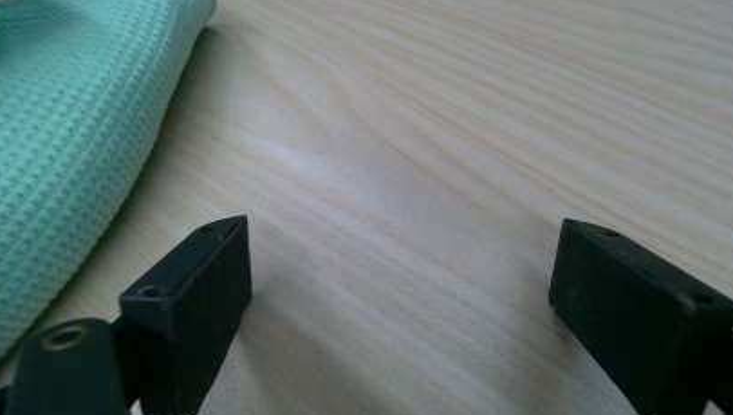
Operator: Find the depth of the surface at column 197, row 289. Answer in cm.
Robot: 6.3 cm
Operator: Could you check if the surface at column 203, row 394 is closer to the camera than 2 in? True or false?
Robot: False
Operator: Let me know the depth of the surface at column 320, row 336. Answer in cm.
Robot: 9.8 cm
